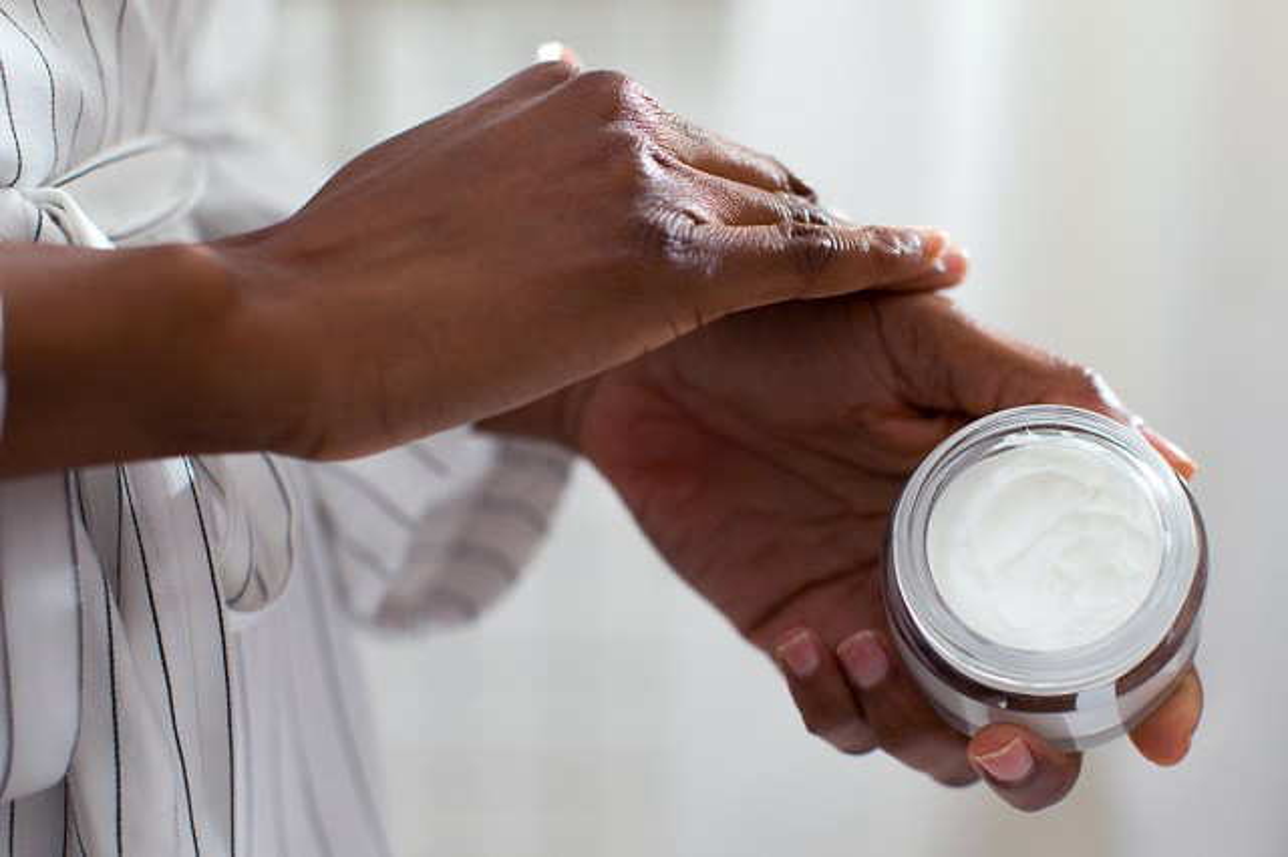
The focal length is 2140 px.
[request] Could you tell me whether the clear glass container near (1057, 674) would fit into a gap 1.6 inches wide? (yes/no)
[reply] No
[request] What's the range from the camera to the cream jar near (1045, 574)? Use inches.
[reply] 17.9 inches
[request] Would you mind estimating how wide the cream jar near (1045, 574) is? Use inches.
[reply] 2.7 inches
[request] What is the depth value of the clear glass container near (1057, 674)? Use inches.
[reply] 17.4 inches
